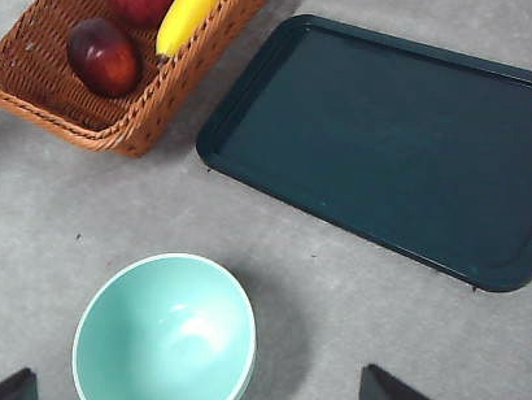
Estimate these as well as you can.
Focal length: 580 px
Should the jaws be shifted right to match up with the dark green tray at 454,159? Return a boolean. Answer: True
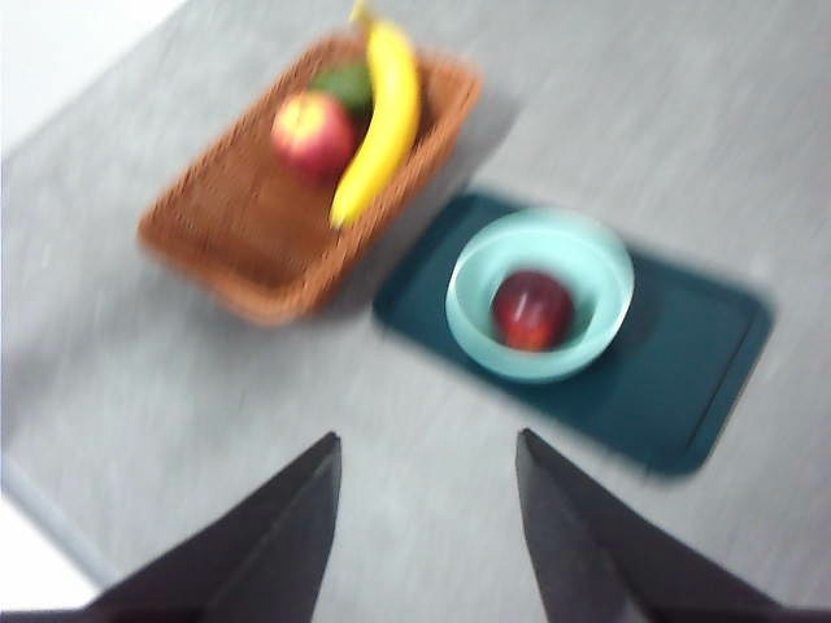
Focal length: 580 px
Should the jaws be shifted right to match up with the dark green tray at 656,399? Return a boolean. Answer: True
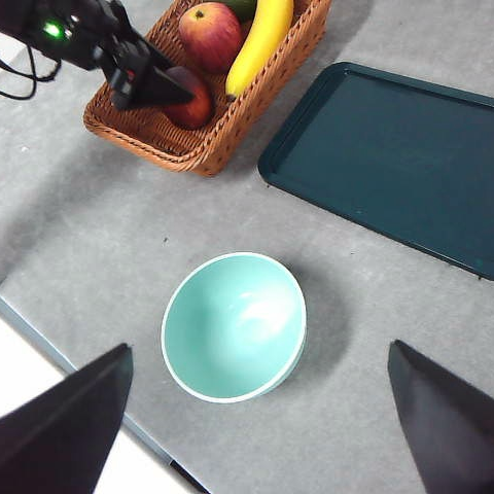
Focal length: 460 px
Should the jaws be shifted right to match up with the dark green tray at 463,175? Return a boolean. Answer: True
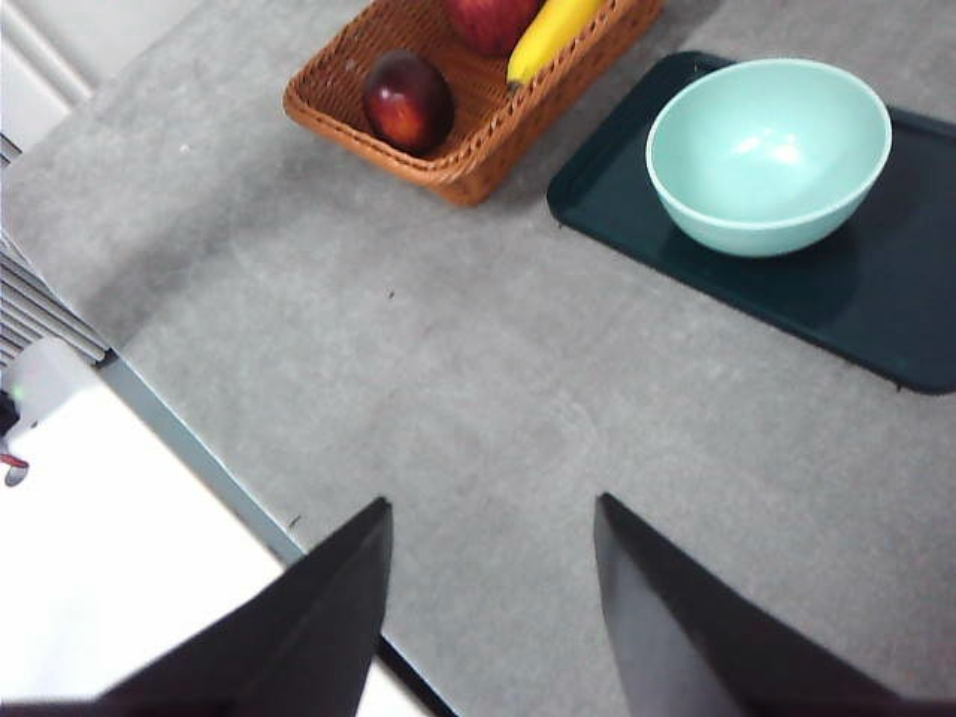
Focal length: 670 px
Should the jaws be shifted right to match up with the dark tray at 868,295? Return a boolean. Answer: True
